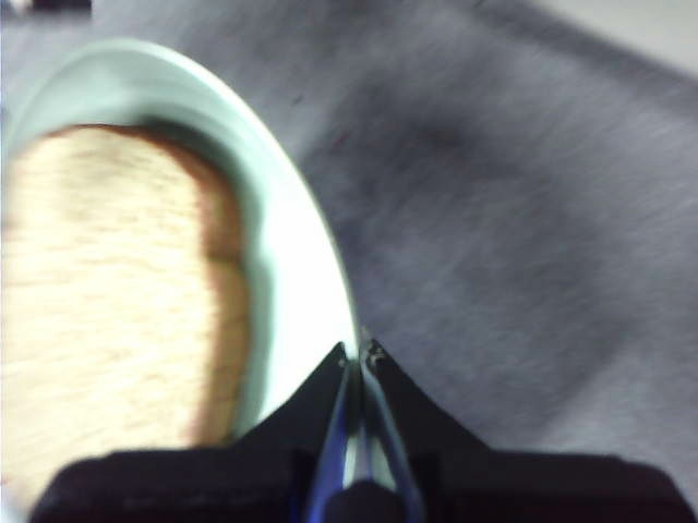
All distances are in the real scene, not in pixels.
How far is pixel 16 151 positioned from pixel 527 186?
0.216 metres

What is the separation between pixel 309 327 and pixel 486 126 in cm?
15.4

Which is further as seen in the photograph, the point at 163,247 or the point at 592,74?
the point at 592,74

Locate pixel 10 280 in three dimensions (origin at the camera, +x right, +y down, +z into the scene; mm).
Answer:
(-133, 8, 189)

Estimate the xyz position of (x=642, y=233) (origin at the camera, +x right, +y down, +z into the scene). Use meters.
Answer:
(0.123, -0.011, 0.214)

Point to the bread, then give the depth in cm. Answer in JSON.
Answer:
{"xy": [110, 295], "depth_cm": 17.5}

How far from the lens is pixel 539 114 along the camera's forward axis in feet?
0.789

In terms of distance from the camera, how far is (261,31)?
333mm

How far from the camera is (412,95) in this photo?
27.5 cm

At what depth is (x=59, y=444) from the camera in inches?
7.13

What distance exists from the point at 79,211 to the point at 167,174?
1.62 inches

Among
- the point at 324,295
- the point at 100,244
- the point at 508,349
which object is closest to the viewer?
the point at 324,295

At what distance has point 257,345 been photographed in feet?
0.554

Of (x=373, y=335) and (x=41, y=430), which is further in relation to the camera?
(x=373, y=335)

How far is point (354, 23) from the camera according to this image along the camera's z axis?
0.301 meters

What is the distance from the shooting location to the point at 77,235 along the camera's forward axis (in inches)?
7.00

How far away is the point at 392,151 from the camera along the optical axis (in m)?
0.275

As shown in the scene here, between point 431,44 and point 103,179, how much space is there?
190 mm
